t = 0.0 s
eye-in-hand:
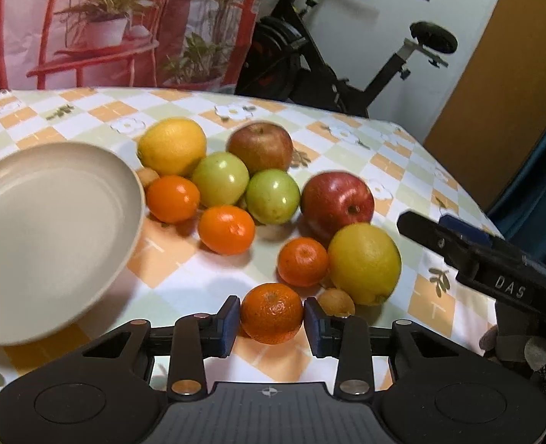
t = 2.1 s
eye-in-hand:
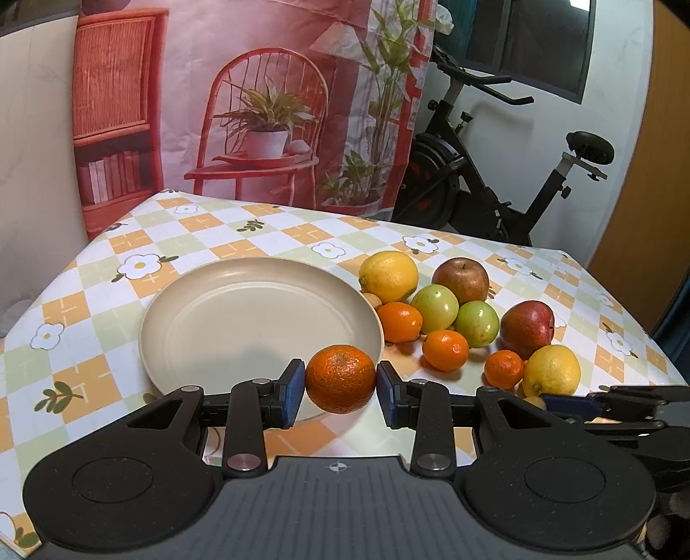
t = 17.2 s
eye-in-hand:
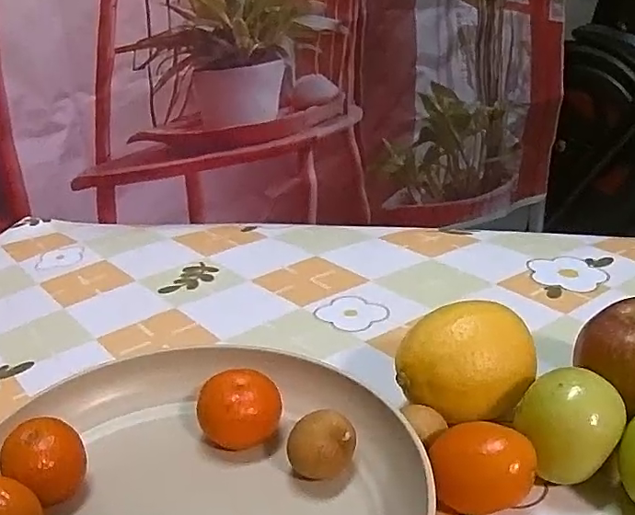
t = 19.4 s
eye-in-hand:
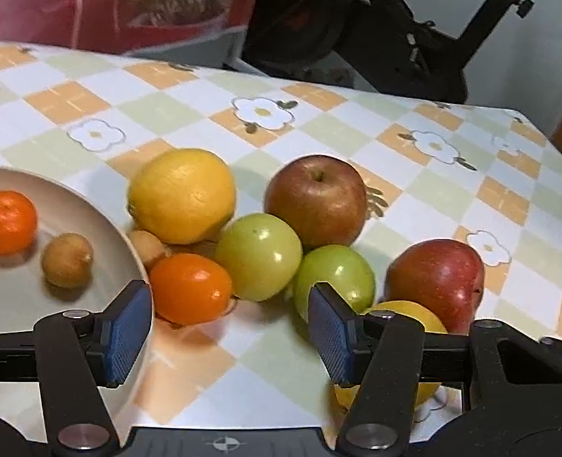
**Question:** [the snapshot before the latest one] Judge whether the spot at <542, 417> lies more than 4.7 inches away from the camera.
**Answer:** Yes.

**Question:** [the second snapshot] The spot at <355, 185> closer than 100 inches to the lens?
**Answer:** Yes.

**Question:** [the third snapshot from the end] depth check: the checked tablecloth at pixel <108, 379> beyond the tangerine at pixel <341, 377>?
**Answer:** Yes.

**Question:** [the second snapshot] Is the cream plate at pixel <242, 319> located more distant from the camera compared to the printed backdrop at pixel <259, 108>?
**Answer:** No.

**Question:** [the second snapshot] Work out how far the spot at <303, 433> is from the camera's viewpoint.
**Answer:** Roughly 7.9 inches.

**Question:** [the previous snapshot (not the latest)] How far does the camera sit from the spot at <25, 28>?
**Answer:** Roughly 28.0 inches.

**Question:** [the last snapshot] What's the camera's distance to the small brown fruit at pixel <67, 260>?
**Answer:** Roughly 8.8 inches.

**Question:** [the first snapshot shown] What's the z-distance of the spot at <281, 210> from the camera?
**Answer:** Roughly 8.8 inches.

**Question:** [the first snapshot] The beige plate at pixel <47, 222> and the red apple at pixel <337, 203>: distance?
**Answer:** Roughly 9.2 inches.

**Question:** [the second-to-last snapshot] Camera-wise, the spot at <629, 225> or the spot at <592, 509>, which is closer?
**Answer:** The spot at <592, 509>.

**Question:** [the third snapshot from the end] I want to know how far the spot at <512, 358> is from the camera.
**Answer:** Roughly 9.7 inches.

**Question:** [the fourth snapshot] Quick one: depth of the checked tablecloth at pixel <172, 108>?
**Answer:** Roughly 15.6 inches.

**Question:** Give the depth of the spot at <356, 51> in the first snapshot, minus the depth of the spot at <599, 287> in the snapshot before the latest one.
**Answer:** 31.6 inches.

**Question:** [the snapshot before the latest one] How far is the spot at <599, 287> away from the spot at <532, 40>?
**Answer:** Roughly 36.8 inches.

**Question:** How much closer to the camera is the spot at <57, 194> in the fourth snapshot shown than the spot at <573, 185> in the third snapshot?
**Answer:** 46.3 inches.

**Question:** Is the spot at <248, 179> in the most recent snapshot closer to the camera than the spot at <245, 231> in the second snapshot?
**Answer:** Yes.

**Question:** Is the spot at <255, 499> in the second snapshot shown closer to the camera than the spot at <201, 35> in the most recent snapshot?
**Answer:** Yes.

